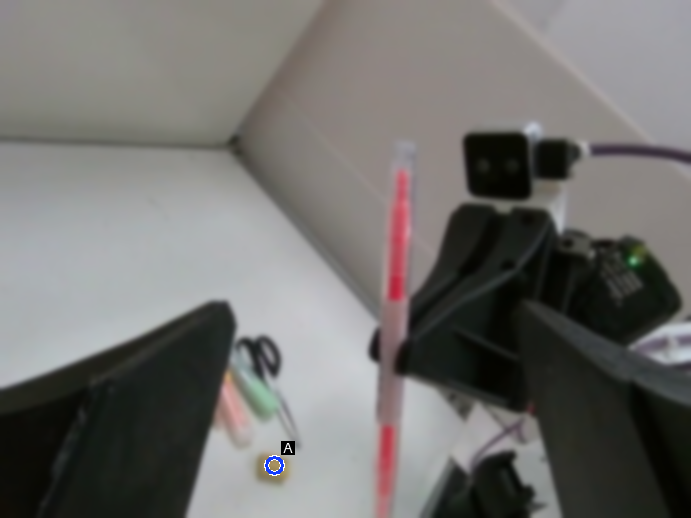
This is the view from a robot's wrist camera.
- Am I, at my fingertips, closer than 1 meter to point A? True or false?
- True
